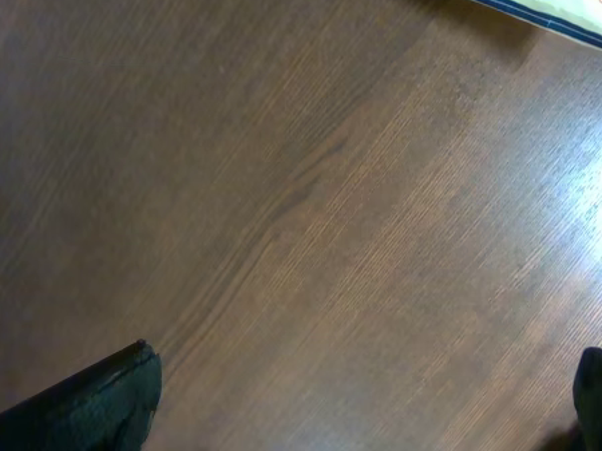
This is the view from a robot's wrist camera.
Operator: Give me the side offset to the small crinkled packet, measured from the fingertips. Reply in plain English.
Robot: Should be 13.2 centimeters right.
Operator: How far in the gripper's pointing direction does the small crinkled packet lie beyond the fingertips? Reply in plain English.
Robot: The small crinkled packet: 23.3 centimeters.
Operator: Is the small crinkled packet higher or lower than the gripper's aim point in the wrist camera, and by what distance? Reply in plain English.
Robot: 7.7 centimeters up in the wrist view.
